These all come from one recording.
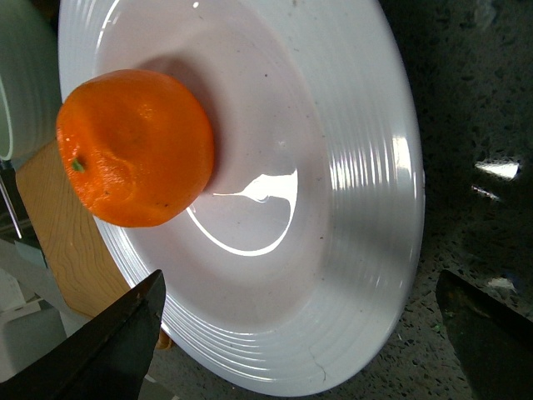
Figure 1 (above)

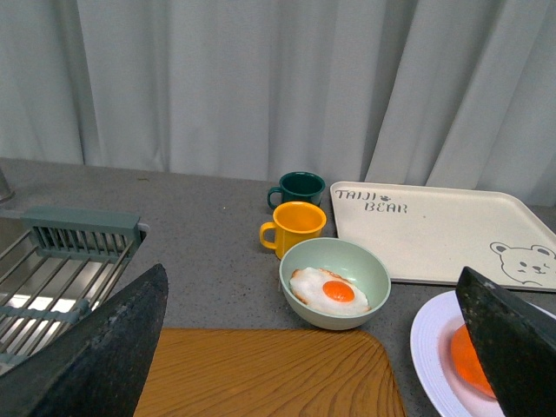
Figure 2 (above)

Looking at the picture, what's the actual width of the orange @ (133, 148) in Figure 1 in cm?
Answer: The width across the orange @ (133, 148) in Figure 1 works out to 7.2 cm.
